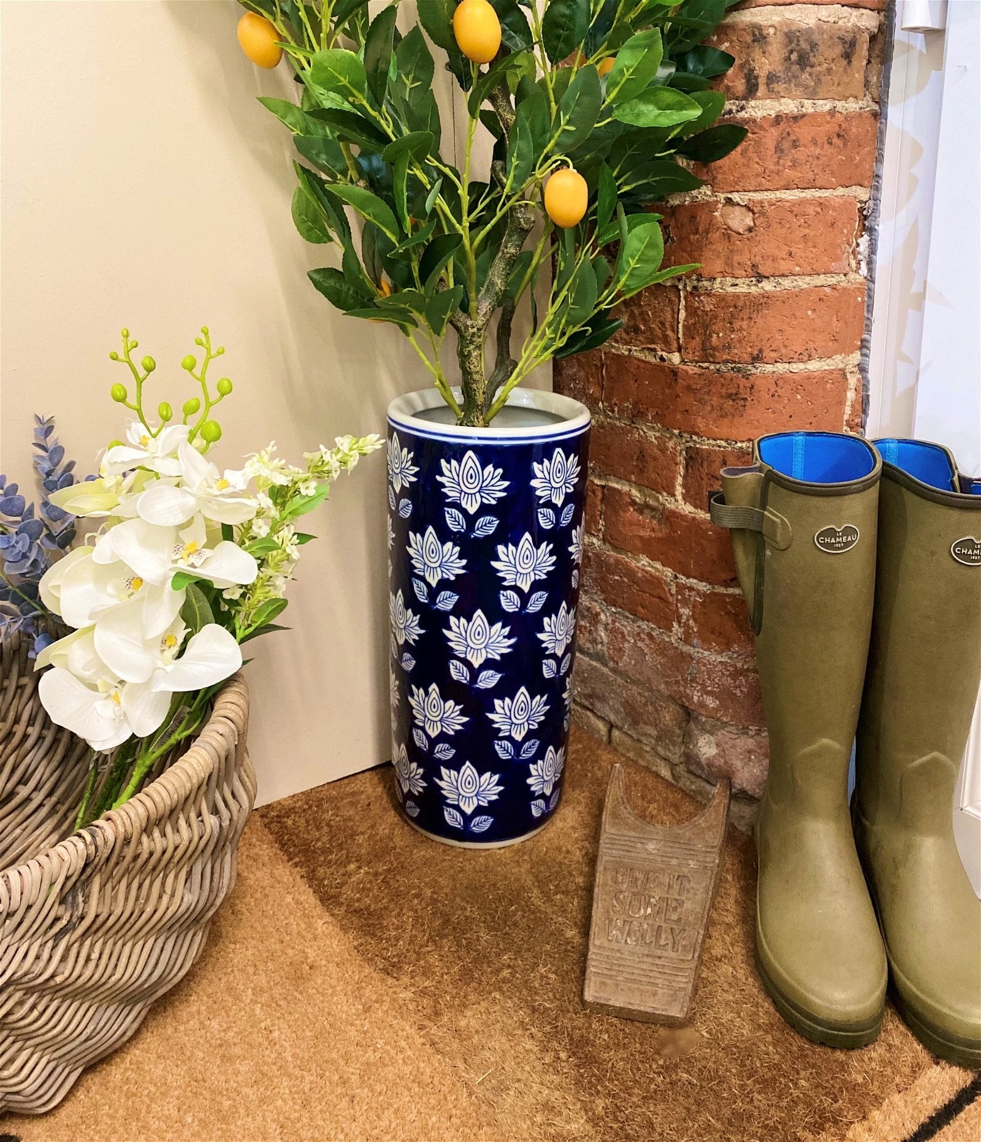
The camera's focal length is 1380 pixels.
Guess how far the blue boot lining @ (818, 456) is from the lens. (in centimeters) Roughly is fine.
=> Approximately 119 centimeters.
What's the depth of the blue rim of vase @ (491, 434) in this frame in centimeters? Roughly is fine.
=> Approximately 118 centimeters.
Real size comparison: the blue rim of vase @ (491, 434) versus the green wellington boot @ (811, 719). Which is bigger?
=> The green wellington boot.
